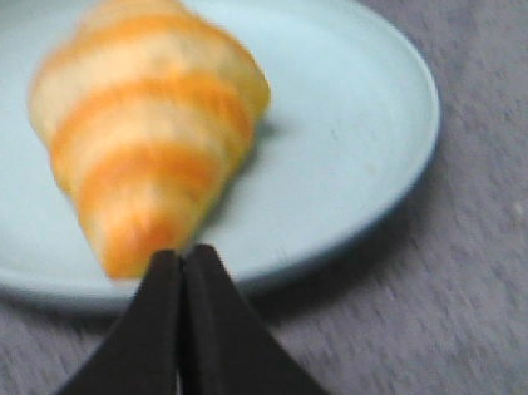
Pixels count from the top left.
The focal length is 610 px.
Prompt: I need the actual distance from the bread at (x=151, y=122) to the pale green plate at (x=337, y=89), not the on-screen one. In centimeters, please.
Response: approx. 10.1 centimeters

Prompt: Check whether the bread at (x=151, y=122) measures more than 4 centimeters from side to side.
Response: yes

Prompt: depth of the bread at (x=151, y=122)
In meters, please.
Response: approx. 0.184 meters

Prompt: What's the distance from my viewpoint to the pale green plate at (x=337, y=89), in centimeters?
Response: approx. 25.2 centimeters

